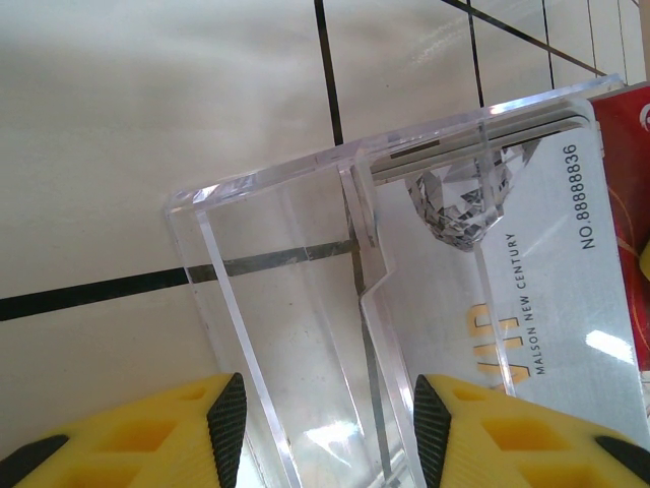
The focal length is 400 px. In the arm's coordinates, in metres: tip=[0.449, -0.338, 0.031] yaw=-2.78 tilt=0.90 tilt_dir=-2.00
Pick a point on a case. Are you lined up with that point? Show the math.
Case: pixel (274, 295)
Spot straight below the gripper: (278, 379)
Gap right in the picture ≈ -0.002 m
Gap up in the picture ≈ 0.023 m
Picture right, in the arm's axes = (cos(yaw), sin(yaw)) = (cos(-2.78), sin(-2.78)) = (-0.935, -0.354)
Picture up, in the arm's axes = (-sin(yaw), cos(yaw)) = (0.354, -0.935)
Move = gap right * picture right + gap up * picture up = -0.002 * (-0.935, -0.354) + 0.023 * (0.354, -0.935) = (0.010, -0.021) m
Target = tip + move = (0.449, -0.338) + (0.010, -0.021) = (0.459, -0.359) m
Length of the move = sqrt(0.010^2 + (-0.021)^2) = 0.023 m
Lined up (within 0.02 m)? 0.023 >= 0.02, so no
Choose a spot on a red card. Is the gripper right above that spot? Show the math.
Red card: pixel (625, 132)
Spot straight below the gripper: (278, 379)
Gap right in the picture ≈ 0.063 m
Gap up in the picture ≈ 0.066 m
Picture right, in the arm's axes = (cos(yaw), sin(yaw)) = (cos(-2.78), sin(-2.78)) = (-0.935, -0.354)
Picture up, in the arm's axes = (-sin(yaw), cos(yaw)) = (0.354, -0.935)
Move = gap right * picture right + gap up * picture up = 0.063 * (-0.935, -0.354) + 0.066 * (0.354, -0.935) = (-0.036, -0.084) m
Target = tip + move = (0.449, -0.338) + (-0.036, -0.084) = (0.413, -0.422) m
Length of the move = sqrt((-0.036)^2 + (-0.084)^2) = 0.091 m
Lined up (within 0.02 m)? 0.091 >= 0.02, so no
